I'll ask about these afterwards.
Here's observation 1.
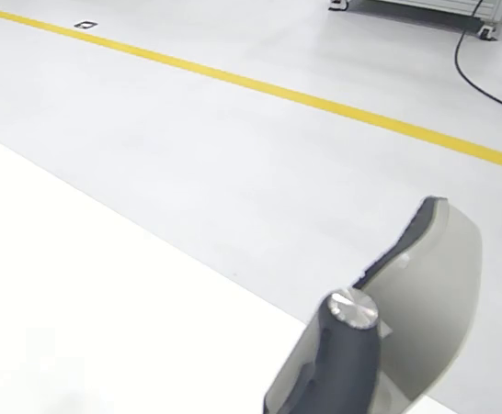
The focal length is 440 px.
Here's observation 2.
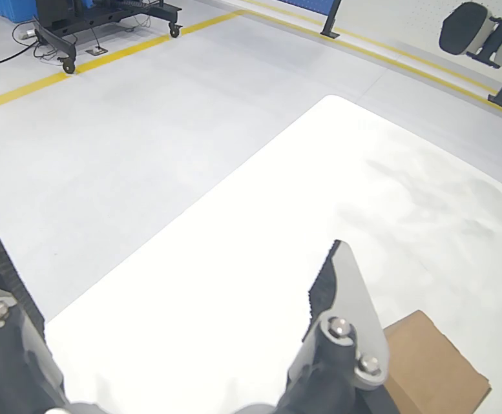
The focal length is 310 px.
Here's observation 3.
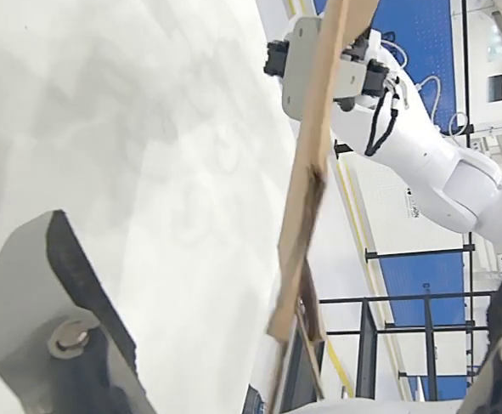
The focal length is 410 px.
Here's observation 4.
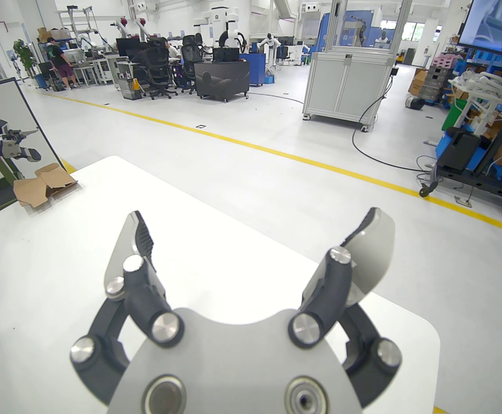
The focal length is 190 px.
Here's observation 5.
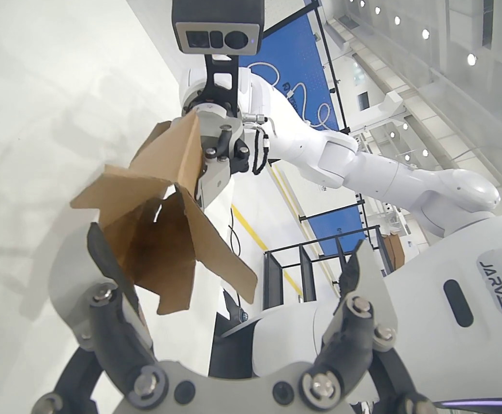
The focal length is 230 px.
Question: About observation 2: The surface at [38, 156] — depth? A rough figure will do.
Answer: 1.2 m

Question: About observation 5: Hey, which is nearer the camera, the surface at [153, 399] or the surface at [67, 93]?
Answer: The surface at [153, 399]

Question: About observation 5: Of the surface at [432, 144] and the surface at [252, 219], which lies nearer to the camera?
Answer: The surface at [252, 219]

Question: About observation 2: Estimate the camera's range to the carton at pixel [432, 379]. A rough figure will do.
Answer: 0.3 m

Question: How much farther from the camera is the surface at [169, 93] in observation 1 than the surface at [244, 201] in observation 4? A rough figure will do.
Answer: 0.5 m

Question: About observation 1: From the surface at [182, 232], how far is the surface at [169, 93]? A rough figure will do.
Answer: 0.8 m

